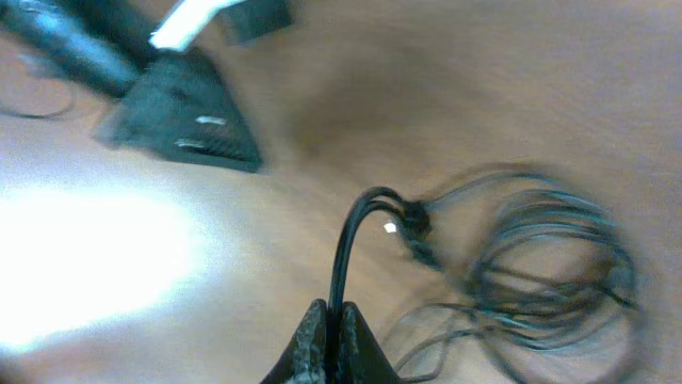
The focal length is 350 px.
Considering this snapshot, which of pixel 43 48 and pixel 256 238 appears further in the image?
pixel 256 238

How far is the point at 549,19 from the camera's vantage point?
0.925 feet

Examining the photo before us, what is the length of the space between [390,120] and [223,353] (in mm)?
241

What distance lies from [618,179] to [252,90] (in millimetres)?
314

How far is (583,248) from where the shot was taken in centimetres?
23.7

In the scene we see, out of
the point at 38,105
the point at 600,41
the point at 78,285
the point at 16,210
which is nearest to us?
the point at 600,41

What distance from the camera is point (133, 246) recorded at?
13.12 inches

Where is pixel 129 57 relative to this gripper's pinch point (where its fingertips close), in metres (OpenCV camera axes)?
(-0.110, -0.106, 0.087)

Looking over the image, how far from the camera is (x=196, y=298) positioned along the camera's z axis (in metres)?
0.303

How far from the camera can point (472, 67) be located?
0.288 m

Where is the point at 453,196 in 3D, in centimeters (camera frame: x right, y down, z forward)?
(8.9, 0.5, 26.8)

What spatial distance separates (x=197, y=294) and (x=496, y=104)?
0.299 metres

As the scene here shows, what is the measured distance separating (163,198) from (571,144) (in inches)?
14.05

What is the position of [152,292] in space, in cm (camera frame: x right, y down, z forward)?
(-17.0, 9.4, 31.6)

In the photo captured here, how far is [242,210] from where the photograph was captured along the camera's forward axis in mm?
312

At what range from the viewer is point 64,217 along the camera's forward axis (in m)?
0.365

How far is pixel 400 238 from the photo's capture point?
271 mm

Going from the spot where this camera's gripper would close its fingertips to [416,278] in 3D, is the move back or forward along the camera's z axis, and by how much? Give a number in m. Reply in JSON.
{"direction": "forward", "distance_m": 0.166}

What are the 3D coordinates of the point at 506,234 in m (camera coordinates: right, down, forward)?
(0.123, 0.032, 0.251)

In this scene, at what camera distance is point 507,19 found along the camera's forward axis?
0.955 ft

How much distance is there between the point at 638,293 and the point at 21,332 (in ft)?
1.741

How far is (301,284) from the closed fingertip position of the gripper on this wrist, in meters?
0.194

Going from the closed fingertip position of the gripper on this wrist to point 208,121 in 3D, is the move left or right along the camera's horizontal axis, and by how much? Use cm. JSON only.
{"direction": "left", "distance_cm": 8.0}

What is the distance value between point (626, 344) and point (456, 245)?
11.7 cm

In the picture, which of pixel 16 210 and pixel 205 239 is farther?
pixel 16 210

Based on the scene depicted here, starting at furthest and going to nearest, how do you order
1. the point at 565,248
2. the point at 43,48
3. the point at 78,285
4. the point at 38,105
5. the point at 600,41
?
the point at 38,105 > the point at 78,285 > the point at 600,41 > the point at 565,248 > the point at 43,48

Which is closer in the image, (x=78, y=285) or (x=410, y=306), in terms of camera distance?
(x=410, y=306)
